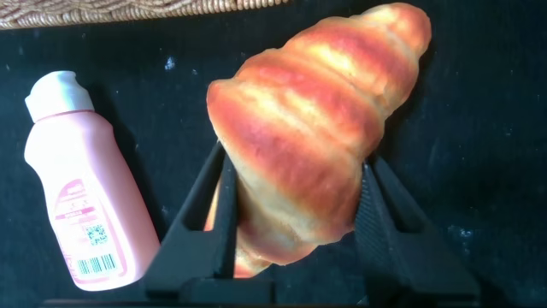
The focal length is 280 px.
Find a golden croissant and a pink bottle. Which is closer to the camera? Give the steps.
Golden croissant: at (316, 128), depth ≈ 9.8 cm
Pink bottle: at (81, 205), depth ≈ 13.7 cm
Depths: 9.8 < 13.7
Answer: golden croissant
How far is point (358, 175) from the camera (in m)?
0.104
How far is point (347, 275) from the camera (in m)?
0.140
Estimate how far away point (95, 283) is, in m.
0.146
